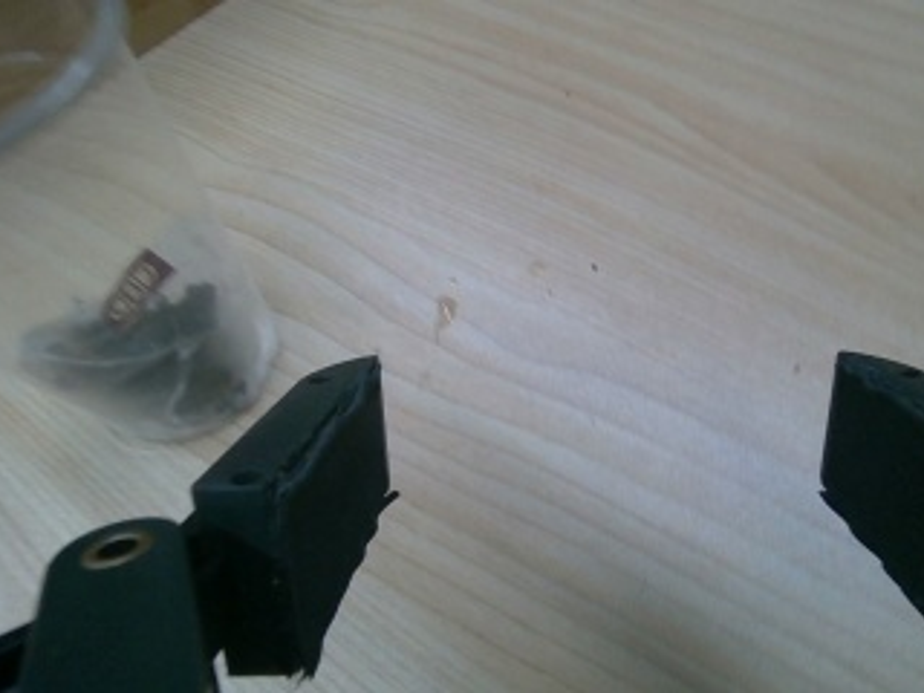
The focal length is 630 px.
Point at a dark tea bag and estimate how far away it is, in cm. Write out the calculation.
Position in the image: (160, 327)
Opposite edges: (90, 409), (253, 280)
Apparent size = sqrt((253 - 90)**2 + (409 - 280)**2) = 208 px
True size ~ 5.0 cm
Depth = focal length * true size / apparent size = 630 * 5.0 / 208 = 15.1 cm
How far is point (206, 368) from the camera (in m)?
0.155
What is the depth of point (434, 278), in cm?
18.9
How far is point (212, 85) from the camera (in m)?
0.240
